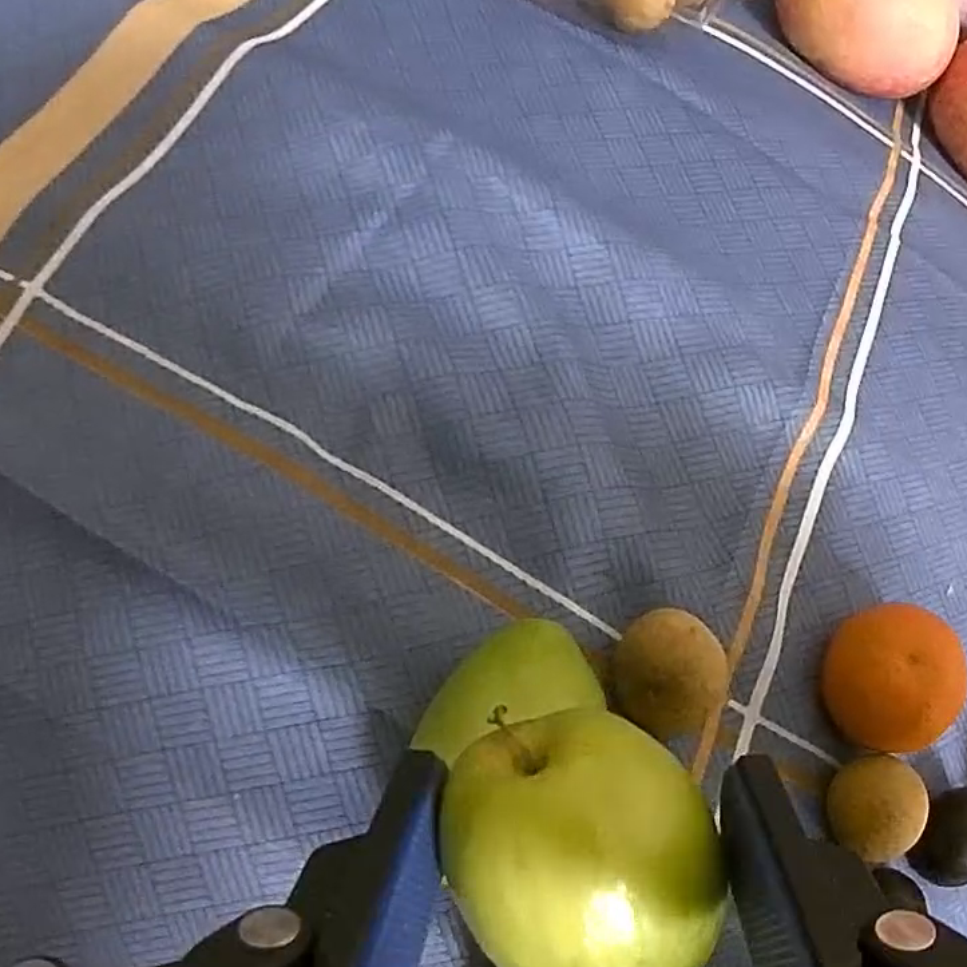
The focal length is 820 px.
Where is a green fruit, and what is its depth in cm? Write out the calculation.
Pixel: (528, 668)
Opposite edges: (422, 716), (583, 655)
Apparent span = sqrt((583 - 422)**2 + (716 - 655)**2) = 172 px
Real span ~ 3.2 cm
Distance from the camera = focal length * real span / apparent span = 820 * 3.2 / 172 = 15.3 cm
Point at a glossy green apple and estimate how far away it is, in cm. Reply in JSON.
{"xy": [579, 843], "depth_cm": 10.0}
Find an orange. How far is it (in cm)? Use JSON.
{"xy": [892, 668], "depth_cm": 17.6}
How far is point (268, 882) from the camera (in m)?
0.145
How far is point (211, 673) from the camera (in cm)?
15.2
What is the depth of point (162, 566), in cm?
15.4
